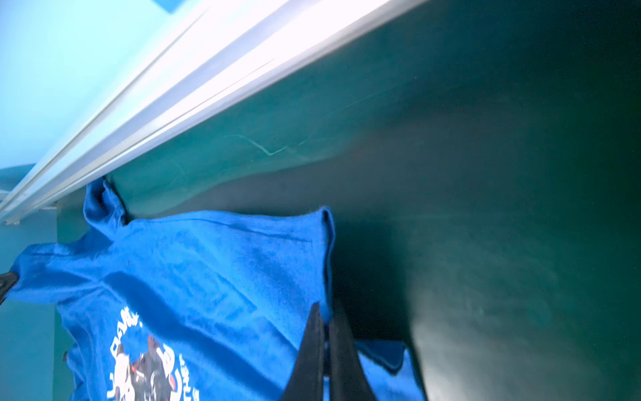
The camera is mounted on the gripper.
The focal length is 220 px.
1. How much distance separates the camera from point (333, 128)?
0.155 m.
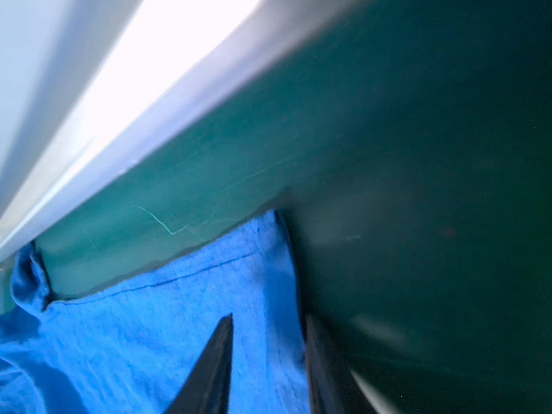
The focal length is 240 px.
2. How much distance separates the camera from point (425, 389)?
0.079 m.
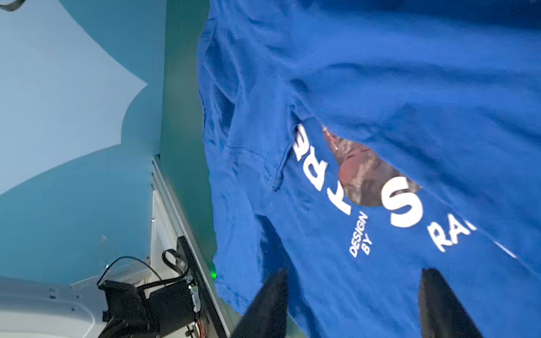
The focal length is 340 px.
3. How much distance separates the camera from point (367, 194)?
0.237 m.
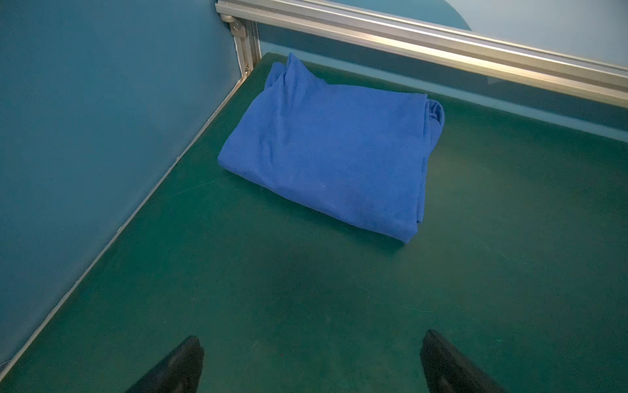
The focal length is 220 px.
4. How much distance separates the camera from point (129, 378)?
0.174 m.
